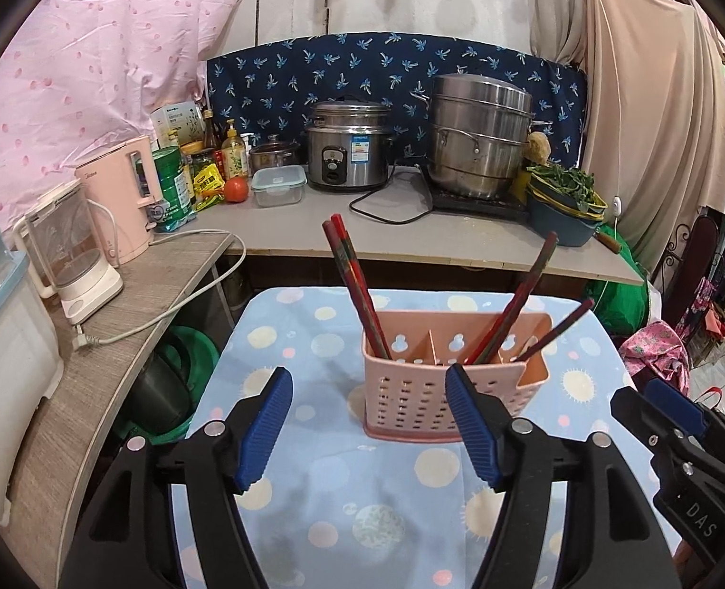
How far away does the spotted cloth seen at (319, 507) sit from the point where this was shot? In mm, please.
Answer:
238
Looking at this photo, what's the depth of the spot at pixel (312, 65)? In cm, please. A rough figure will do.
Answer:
77
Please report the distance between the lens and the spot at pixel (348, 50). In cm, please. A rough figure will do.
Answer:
72
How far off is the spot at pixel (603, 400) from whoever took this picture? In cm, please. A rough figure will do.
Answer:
31
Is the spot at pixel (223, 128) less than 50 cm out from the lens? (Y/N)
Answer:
N.
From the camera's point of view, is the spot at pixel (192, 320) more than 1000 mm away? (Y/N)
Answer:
N.
